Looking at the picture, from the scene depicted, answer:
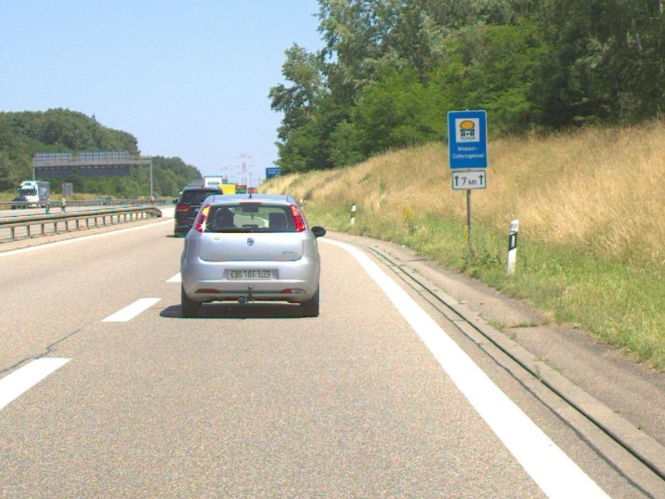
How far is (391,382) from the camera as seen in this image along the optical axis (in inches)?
702

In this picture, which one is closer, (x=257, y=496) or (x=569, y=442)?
(x=257, y=496)

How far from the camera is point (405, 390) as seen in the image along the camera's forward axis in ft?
56.1

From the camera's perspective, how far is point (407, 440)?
45.1 ft

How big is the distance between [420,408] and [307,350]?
18.1 ft

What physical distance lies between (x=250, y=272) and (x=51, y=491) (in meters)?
13.9

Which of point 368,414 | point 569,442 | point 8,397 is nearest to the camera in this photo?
point 569,442

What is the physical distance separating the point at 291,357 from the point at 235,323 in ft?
16.2

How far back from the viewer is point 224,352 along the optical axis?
20455mm

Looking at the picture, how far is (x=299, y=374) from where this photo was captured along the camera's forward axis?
18469 millimetres

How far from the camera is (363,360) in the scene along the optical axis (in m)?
19.7

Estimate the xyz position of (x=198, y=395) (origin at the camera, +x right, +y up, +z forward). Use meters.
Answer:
(-0.99, -1.07, 16.56)

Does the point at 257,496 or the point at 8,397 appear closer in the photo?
the point at 257,496

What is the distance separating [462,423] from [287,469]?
276 cm

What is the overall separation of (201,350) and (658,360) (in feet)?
14.8

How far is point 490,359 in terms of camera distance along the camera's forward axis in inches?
792

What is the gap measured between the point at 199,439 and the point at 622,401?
3888 mm

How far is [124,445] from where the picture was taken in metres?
13.3

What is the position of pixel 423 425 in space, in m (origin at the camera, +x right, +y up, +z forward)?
(0.59, -1.13, 14.57)

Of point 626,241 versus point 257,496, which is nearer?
point 257,496

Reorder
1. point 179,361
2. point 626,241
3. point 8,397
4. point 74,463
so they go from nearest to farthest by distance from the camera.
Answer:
1. point 74,463
2. point 8,397
3. point 179,361
4. point 626,241

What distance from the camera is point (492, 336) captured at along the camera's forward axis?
2322 cm

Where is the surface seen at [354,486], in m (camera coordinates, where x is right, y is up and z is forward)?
(0.11, -1.21, 11.62)
